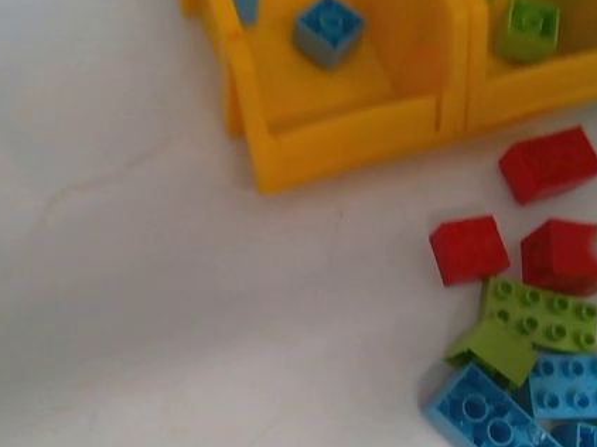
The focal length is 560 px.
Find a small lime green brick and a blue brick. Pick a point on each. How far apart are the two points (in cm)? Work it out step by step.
Small lime green brick: at (528, 34), depth ≈ 34.5 cm
Blue brick: at (502, 442), depth ≈ 26.7 cm
Offset in the image plane ≈ 23.8 cm
Depth offset = 34.5 - 26.7 = 7.8 cm
Distance = √(offset in the image plane² + depth offset²) = √(23.8² + 7.8²) = 25.0 cm
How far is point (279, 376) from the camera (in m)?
0.28
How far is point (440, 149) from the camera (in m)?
0.34
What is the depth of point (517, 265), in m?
0.32
